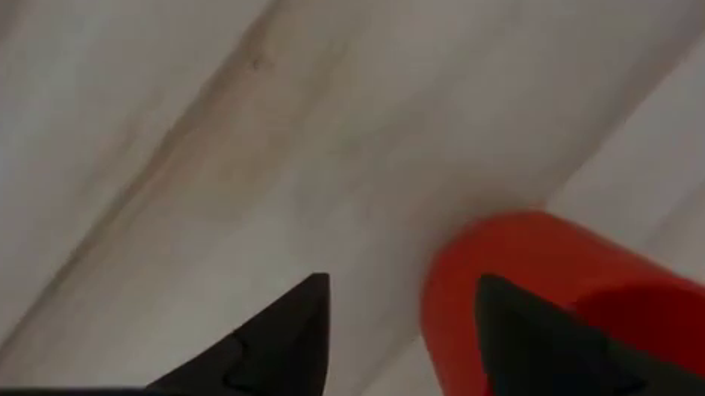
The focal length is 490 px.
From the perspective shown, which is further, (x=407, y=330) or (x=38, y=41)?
(x=407, y=330)

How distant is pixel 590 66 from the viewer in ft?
0.65

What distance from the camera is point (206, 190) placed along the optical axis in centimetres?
19.9

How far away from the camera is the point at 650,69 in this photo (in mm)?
198

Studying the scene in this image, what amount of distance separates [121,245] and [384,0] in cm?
14.5

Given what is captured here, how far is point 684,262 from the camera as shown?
0.22 metres

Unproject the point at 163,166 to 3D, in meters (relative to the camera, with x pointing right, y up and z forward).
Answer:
(-0.076, 0.012, 0.196)

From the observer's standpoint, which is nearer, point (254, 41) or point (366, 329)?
point (254, 41)

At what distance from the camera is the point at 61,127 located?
191mm

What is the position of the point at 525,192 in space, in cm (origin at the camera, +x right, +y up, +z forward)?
(7.4, 0.2, 20.7)

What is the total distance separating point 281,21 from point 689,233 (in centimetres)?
20.1

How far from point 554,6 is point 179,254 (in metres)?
0.18

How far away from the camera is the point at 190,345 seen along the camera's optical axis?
0.21 m

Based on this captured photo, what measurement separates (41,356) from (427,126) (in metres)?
0.19

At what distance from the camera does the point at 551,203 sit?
0.21 meters

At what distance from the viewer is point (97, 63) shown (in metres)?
0.19

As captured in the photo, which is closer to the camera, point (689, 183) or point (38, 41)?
point (38, 41)
